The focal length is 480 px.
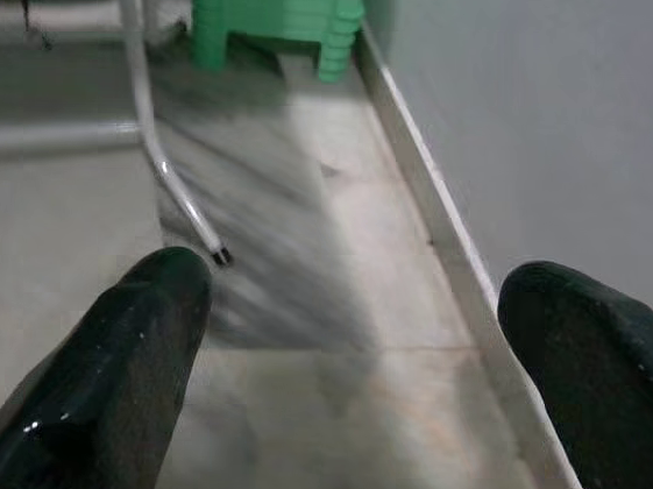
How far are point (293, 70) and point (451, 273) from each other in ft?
1.793

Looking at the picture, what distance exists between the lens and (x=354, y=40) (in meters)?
1.098

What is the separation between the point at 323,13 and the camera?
3.040 ft

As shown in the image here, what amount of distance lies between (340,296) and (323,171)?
0.837 feet

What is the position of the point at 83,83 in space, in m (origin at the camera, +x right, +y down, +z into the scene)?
(-0.453, -0.301, 0.868)

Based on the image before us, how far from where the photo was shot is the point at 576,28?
575mm

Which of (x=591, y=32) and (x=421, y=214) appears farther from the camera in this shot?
(x=421, y=214)

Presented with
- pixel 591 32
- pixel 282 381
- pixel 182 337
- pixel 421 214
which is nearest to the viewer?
pixel 182 337

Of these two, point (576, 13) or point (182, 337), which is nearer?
point (182, 337)

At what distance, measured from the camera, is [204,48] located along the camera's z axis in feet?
3.053

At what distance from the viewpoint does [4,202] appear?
2.525 ft

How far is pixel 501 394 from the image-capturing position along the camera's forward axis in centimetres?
79.8

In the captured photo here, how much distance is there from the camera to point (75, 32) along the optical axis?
2.923 ft

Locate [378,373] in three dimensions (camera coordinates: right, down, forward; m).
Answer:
(0.085, 0.208, 0.771)

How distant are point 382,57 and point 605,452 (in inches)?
42.31

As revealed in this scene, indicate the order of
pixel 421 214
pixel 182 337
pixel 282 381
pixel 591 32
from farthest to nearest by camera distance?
pixel 421 214, pixel 282 381, pixel 591 32, pixel 182 337

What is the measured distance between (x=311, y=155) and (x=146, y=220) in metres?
0.335

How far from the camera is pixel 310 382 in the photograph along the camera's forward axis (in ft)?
2.424

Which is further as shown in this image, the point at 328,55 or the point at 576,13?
the point at 328,55

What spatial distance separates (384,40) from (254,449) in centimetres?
85.5

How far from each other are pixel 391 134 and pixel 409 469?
25.36 inches

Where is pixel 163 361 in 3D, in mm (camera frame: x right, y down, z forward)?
(-25, 18, 74)

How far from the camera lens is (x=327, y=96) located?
1.014 metres
